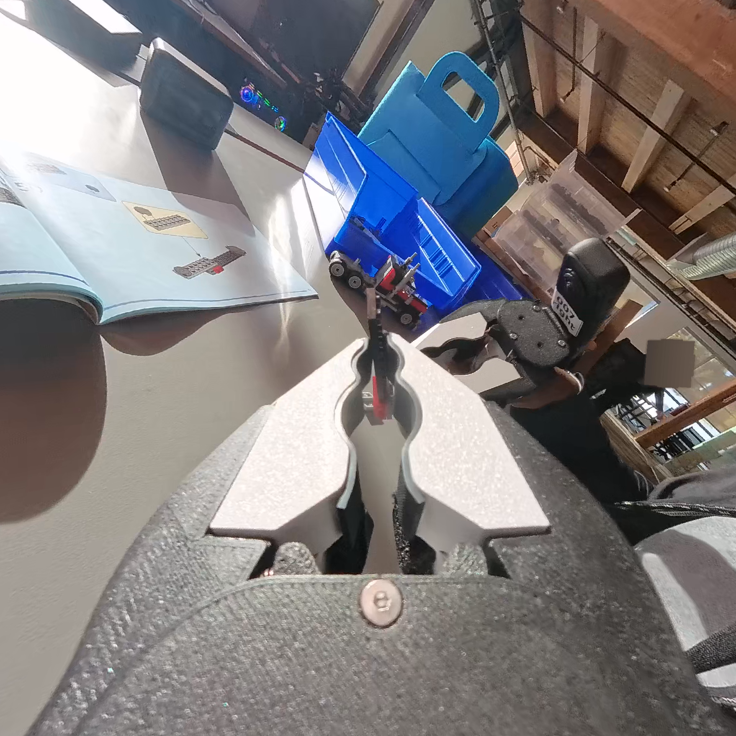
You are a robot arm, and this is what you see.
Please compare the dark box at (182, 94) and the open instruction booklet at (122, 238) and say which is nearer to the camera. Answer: the open instruction booklet
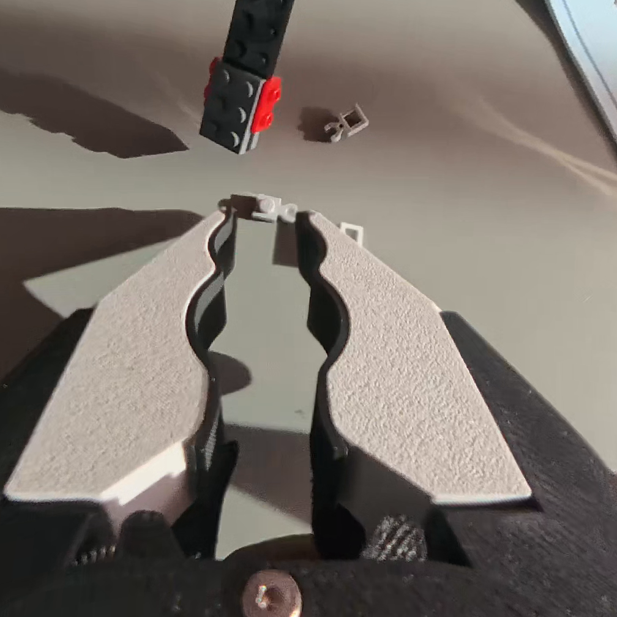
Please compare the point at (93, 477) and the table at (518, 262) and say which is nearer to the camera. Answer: the point at (93, 477)
